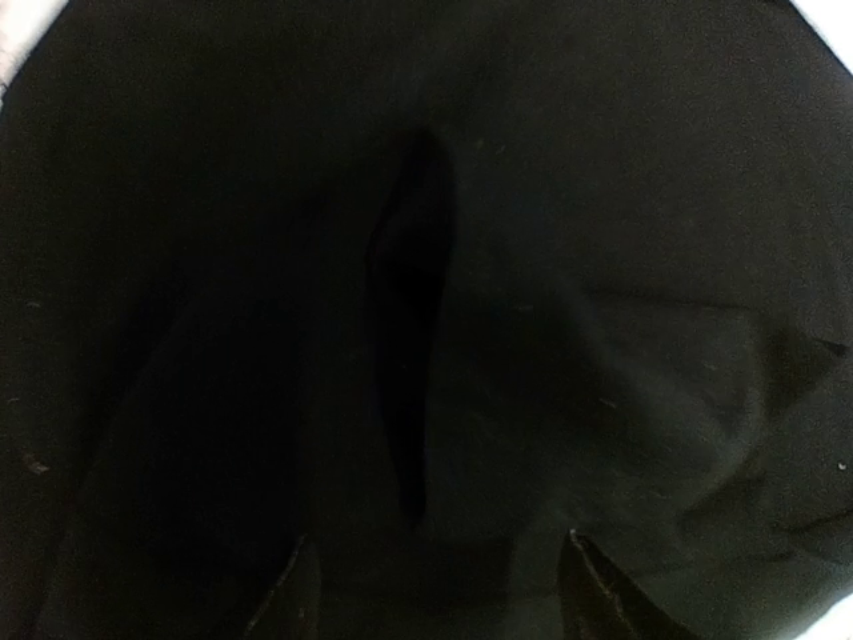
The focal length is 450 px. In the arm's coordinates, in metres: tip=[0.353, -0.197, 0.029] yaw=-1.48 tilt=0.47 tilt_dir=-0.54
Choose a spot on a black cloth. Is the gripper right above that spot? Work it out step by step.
Black cloth: pixel (489, 267)
Going straight down, the gripper lands at: (420, 530)
Error right in the image ≈ 0.020 m
Error up in the image ≈ 0.067 m
Image right, in the arm's axes = (cos(yaw), sin(yaw)) = (cos(-1.48), sin(-1.48)) = (0.091, -0.996)
Image up, in the arm's axes = (-sin(yaw), cos(yaw)) = (0.996, 0.091)
Move = error right · image right + error up · image up = 0.020 · (0.091, -0.996) + 0.067 · (0.996, 0.091) = (0.069, -0.014) m
Goal = tip + move = (0.353, -0.197) + (0.069, -0.014) = (0.422, -0.211) m
Length of the move = √(0.069² + (-0.014)²) = 0.070 m
Lined up (within 0.02 m)? 0.070 ≥ 0.02, so no
